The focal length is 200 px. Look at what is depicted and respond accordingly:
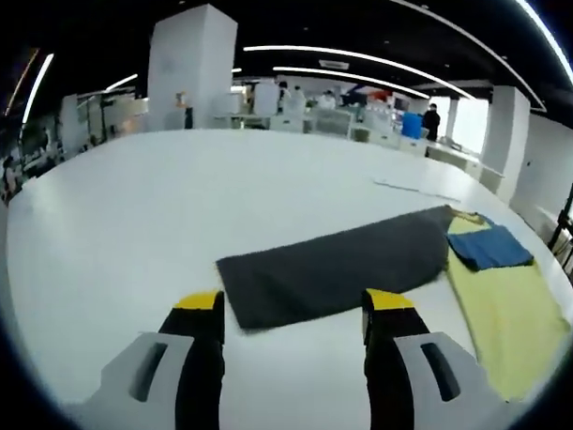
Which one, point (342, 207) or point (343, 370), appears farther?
point (342, 207)

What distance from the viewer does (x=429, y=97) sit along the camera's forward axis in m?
4.452

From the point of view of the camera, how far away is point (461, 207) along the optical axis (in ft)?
1.194

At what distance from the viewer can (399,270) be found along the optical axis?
19.5 cm

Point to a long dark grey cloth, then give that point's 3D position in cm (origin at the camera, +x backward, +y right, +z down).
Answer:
[341, 265], at (-20.4, 5.9, 5.4)

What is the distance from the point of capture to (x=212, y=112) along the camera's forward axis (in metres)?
2.390

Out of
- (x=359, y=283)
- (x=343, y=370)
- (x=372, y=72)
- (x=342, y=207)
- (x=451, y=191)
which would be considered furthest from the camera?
(x=372, y=72)

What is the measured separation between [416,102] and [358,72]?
225.1cm

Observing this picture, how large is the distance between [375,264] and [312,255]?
0.073 m

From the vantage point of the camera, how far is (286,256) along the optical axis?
21.4cm

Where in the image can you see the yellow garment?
[505, 316]

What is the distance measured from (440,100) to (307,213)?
688.3 centimetres

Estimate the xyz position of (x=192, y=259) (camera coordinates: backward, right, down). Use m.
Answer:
(-0.197, -0.103, 0.049)

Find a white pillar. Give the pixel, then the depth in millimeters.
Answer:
(190, 68), 1812 millimeters

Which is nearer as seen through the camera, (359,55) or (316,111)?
(316,111)

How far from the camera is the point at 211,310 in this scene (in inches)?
3.27

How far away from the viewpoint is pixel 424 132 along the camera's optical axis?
285.7 centimetres

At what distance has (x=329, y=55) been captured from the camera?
4.409 metres

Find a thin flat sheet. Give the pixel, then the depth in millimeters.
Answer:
(411, 185), 449 millimeters

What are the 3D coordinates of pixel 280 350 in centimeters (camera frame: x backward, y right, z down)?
(-12.5, -0.5, 10.2)

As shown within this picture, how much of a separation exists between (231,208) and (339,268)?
178 millimetres
